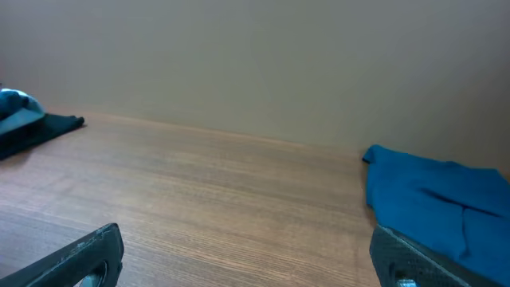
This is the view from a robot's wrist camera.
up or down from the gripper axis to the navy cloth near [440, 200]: down
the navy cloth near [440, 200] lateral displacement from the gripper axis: 30 cm to the right
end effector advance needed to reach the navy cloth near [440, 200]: 26 cm
